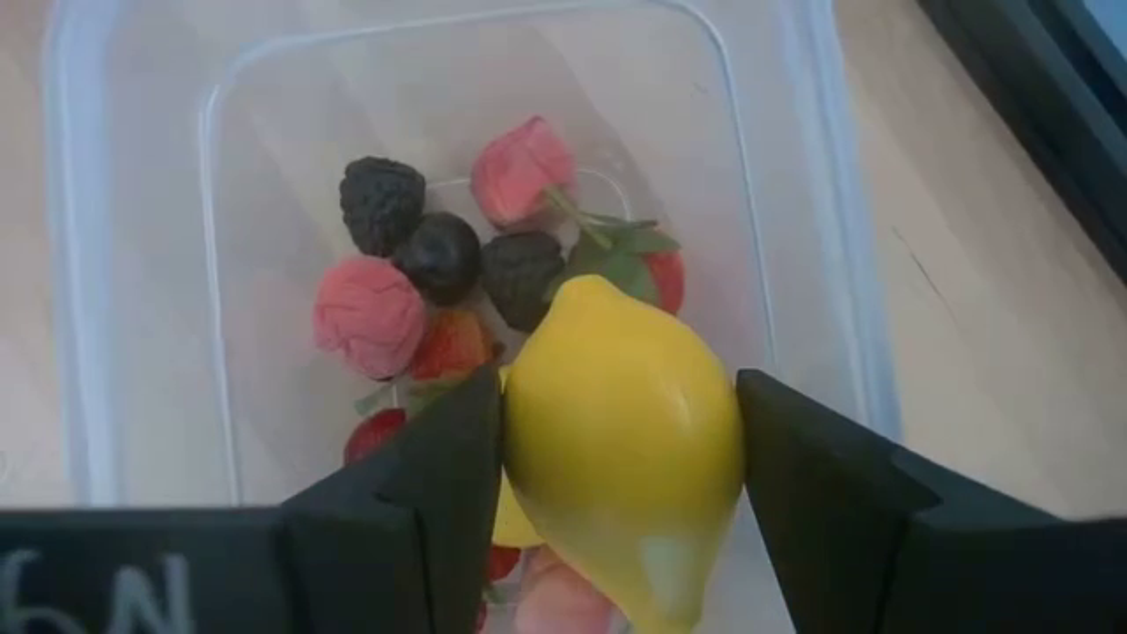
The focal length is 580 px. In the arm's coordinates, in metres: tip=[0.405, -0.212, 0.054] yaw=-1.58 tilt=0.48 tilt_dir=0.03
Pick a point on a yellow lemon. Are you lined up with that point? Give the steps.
Yellow lemon: at (620, 439)
Spot straight below the gripper: (618, 412)
Error right in the picture ≈ -0.001 m
Error up in the picture ≈ -0.003 m
Picture right, in the arm's axes = (cos(yaw), sin(yaw)) = (cos(-1.58), sin(-1.58)) = (-0.009, -1.000)
Picture up, in the arm's axes = (-sin(yaw), cos(yaw)) = (1.000, -0.009)
Move = error right × picture right + error up × picture up = -0.001 × (-0.009, -1.000) + (-0.003) × (1.000, -0.009) = (-0.003, 0.001) m
New position = tip + move = (0.405, -0.212) + (-0.003, 0.001) = (0.402, -0.211) m
Length of the move = √((-0.003)² + 0.001²) = 0.003 m
Lined up (within 0.02 m)? 0.003 < 0.02, so yes
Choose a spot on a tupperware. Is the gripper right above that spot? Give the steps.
Tupperware: at (124, 317)
Spot straight below the gripper: (618, 412)
Error right in the picture ≈ -0.141 m
Error up in the picture ≈ 0.025 m
Picture right, in the arm's axes = (cos(yaw), sin(yaw)) = (cos(-1.58), sin(-1.58)) = (-0.009, -1.000)
Picture up, in the arm's axes = (-sin(yaw), cos(yaw)) = (1.000, -0.009)
Move = error right × picture right + error up × picture up = -0.141 × (-0.009, -1.000) + 0.025 × (1.000, -0.009) = (0.026, 0.141) m
New position = tip + move = (0.405, -0.212) + (0.026, 0.141) = (0.431, -0.071) m
Length of the move = √(0.026² + 0.141²) = 0.143 m
Lined up (within 0.02 m)? 0.143 ≥ 0.02, so no
